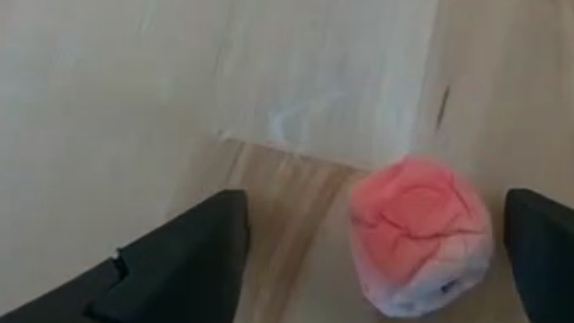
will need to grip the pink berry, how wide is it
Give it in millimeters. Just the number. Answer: 24
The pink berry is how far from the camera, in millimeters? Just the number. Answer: 90
